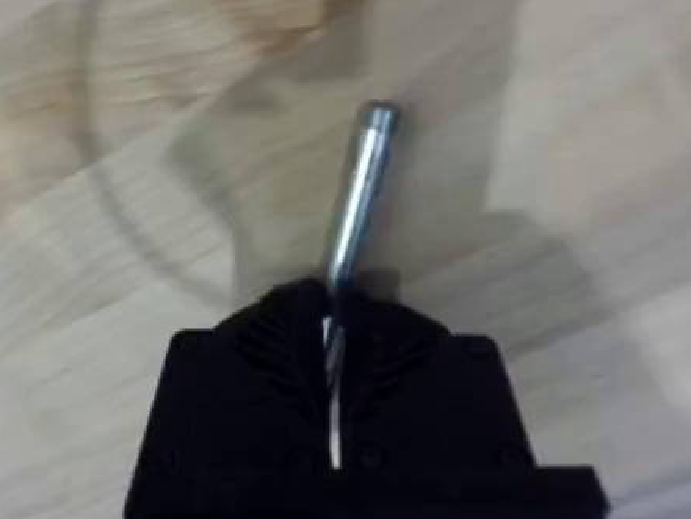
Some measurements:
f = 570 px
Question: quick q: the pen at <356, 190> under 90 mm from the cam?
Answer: No.

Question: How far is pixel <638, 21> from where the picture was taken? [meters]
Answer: 0.176 m.

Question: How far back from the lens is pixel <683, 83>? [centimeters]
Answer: 18.3 cm.

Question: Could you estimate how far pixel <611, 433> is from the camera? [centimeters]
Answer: 23.2 cm.

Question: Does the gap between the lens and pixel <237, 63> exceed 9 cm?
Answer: Yes.

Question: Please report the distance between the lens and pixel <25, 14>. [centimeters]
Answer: 17.2 cm.

